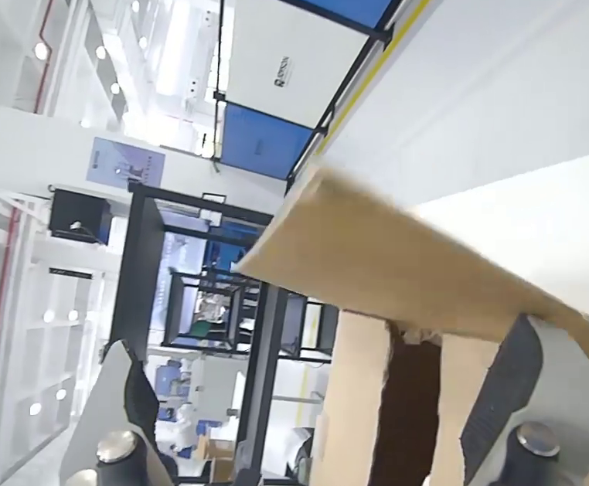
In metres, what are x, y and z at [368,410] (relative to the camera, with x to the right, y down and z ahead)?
(0.056, 0.135, 0.278)

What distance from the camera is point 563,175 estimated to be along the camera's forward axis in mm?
334

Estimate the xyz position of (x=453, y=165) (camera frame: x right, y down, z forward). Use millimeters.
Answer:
(692, -325, 1647)

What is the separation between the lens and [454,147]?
1.676 metres

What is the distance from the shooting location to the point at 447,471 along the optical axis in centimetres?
17.8

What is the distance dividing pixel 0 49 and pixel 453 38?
178.11 inches

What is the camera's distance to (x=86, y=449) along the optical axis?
8.2 centimetres

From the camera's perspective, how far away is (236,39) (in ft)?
9.958

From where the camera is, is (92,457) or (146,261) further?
(146,261)

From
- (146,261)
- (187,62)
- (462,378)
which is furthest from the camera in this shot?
(187,62)

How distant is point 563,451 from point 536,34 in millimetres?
1677

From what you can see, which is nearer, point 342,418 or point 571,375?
point 571,375

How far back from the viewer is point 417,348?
0.262 m

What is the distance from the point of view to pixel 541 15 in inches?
51.62

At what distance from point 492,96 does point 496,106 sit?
59 mm

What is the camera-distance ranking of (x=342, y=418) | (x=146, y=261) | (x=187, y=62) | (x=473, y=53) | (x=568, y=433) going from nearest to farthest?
(x=568, y=433) → (x=342, y=418) → (x=146, y=261) → (x=473, y=53) → (x=187, y=62)

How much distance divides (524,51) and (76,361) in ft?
19.484

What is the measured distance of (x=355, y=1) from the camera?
2.501m

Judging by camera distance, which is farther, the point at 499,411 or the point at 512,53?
the point at 512,53

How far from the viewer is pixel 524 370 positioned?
0.078 meters

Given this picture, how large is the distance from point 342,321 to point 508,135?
4.212 feet

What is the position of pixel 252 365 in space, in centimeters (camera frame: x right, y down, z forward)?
(-12.6, 36.5, 106.0)

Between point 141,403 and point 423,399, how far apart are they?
0.757 feet
